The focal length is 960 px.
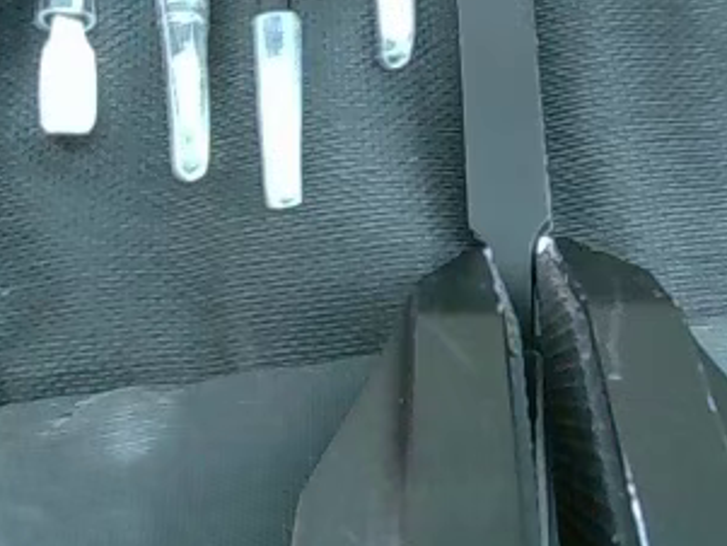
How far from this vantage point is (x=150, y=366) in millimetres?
109

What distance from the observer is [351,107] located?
0.12m

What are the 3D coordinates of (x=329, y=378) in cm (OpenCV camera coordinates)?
(-0.4, 1.1, 10.6)

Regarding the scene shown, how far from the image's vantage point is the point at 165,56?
4.56 inches

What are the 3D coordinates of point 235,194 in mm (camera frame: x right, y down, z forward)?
(-15, -9, 113)

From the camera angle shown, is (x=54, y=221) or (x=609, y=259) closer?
(x=609, y=259)

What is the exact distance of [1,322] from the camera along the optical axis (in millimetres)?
113

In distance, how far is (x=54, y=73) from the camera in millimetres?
116

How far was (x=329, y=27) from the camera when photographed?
118mm

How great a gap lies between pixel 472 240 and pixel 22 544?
0.186 feet

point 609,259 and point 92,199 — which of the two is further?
point 92,199

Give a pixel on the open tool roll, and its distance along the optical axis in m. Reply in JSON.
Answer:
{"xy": [704, 88], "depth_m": 0.113}

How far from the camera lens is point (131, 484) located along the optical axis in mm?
104

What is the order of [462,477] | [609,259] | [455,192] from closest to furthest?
[462,477]
[609,259]
[455,192]

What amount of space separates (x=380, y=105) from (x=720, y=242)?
0.04 metres

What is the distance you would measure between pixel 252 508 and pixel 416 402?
3.9cm

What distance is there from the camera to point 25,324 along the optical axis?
4.42 inches
